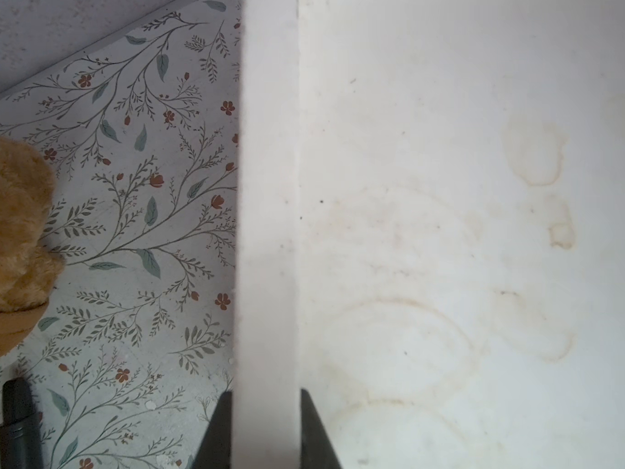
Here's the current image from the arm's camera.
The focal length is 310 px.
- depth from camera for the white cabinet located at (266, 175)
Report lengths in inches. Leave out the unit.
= 2.9
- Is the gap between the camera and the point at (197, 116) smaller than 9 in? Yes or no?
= no
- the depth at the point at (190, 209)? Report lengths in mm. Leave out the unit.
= 327
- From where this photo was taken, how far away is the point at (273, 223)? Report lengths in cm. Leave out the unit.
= 7.3
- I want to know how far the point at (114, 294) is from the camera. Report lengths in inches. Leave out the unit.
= 12.1
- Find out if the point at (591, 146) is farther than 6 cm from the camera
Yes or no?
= yes
